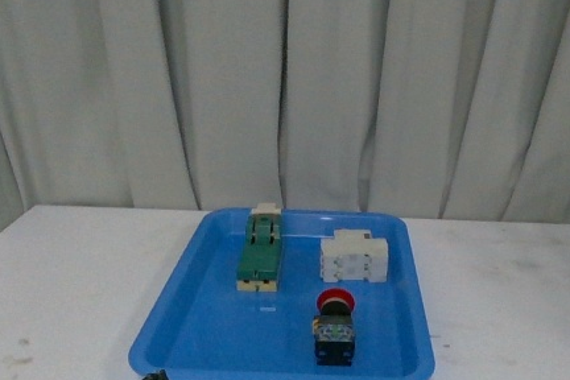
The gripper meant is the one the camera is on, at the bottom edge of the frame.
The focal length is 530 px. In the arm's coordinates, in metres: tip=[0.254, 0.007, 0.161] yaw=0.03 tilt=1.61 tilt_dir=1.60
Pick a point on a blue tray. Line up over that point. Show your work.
Blue tray: pixel (224, 338)
Spot straight below the gripper: below the picture
Error right in the picture ≈ -0.103 m
Error up in the picture ≈ 0.352 m
Picture right, in the arm's axes = (cos(yaw), sin(yaw)) = (cos(0.03), sin(0.03)) = (1.000, 0.030)
Picture up, in the arm's axes = (-sin(yaw), cos(yaw)) = (-0.030, 1.000)
Move = error right * picture right + error up * picture up = -0.103 * (1.000, 0.030) + 0.352 * (-0.030, 1.000) = (-0.114, 0.349) m
Goal = tip + move = (0.254, 0.007) + (-0.114, 0.349) = (0.140, 0.356) m
Distance to move = sqrt((-0.114)^2 + 0.349^2) = 0.367 m
Lined up before moving (within 0.02 m)? 0.367 >= 0.02, so no
